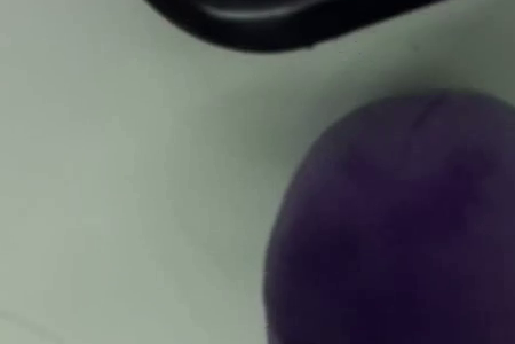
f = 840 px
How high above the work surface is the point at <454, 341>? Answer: 5.6 cm
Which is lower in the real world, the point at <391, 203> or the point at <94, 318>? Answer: the point at <94, 318>
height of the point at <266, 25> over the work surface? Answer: 3.4 cm
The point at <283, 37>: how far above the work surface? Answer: 3.4 cm
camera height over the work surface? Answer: 19.1 cm
